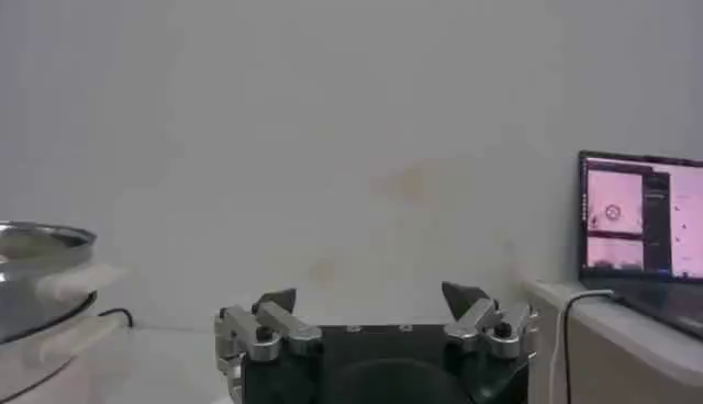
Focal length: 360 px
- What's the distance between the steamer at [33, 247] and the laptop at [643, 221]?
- 1.005 meters.
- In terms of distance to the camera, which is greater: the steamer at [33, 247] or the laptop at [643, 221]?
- The laptop.
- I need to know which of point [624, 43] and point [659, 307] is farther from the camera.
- Point [624, 43].
